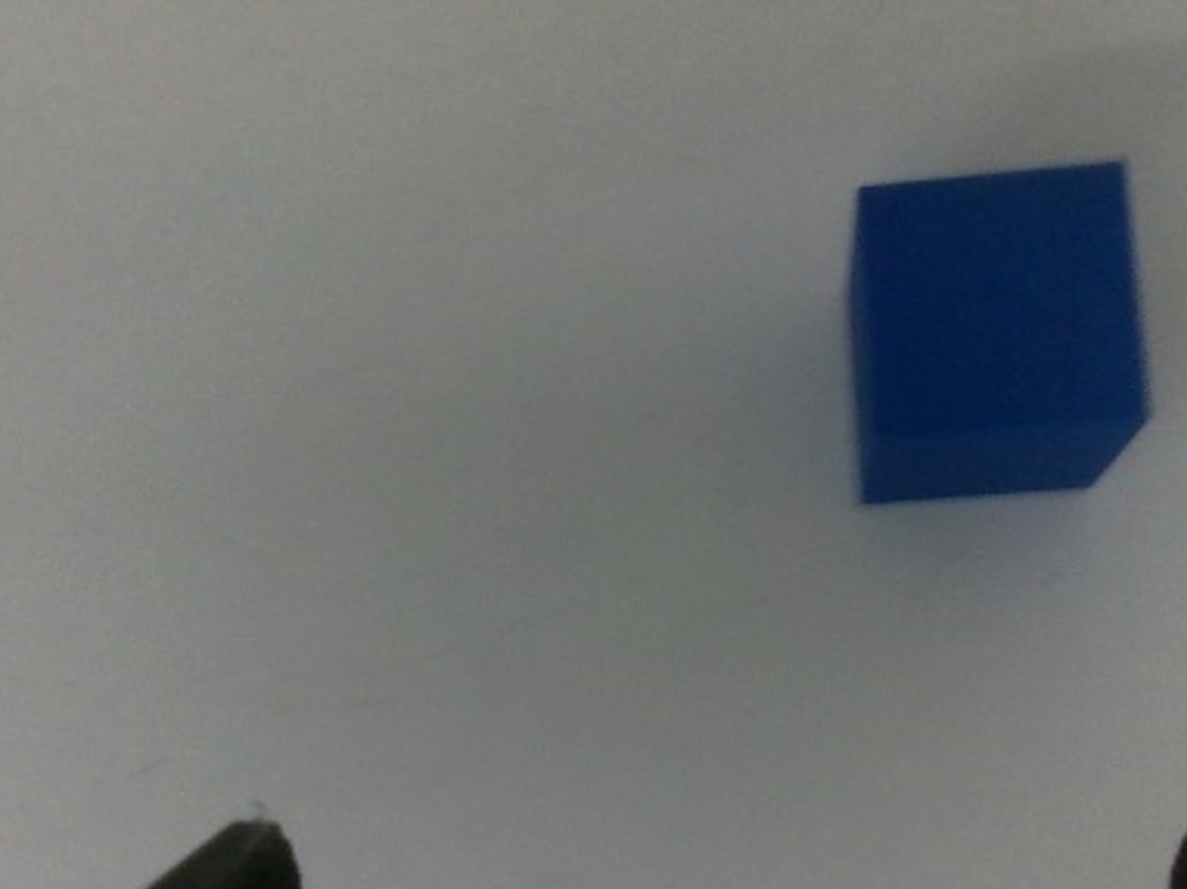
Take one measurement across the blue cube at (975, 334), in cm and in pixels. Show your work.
Physical size ~ 5.1 cm
Edges: (854, 344), (1139, 322)
Apparent size = sqrt((1139 - 854)**2 + (344 - 322)**2) = 286 px
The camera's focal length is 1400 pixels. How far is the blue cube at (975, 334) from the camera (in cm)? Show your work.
Distance from the camera = focal length * physical size / apparent size = 1400 * 5.1 / 286 = 25.0 cm
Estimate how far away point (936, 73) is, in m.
0.33
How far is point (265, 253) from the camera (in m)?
0.33
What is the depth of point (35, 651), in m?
0.32
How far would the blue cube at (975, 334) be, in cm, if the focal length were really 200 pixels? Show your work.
Distance from the camera = focal length * physical size / apparent size = 200 * 5.1 / 286 = 3.6 cm
